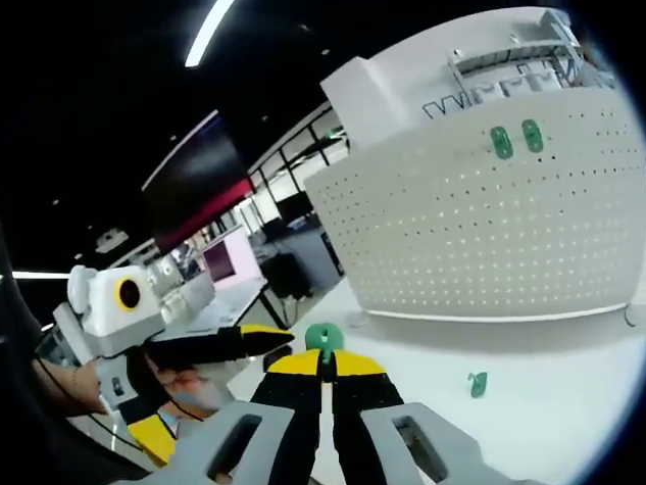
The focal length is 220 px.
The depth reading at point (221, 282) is 0.90m.
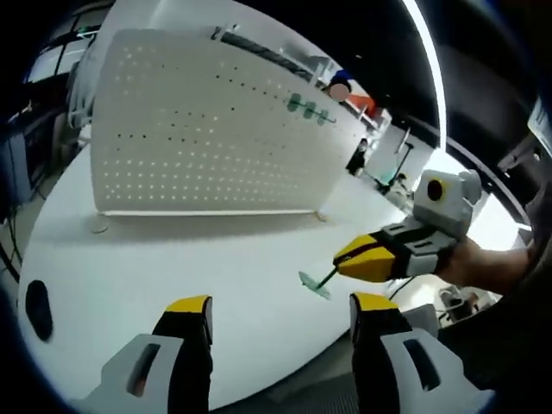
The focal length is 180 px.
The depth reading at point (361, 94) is 3.55m.
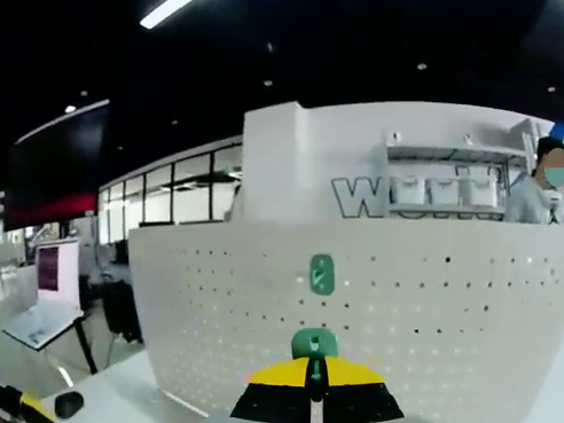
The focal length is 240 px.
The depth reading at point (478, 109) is 2.02m.
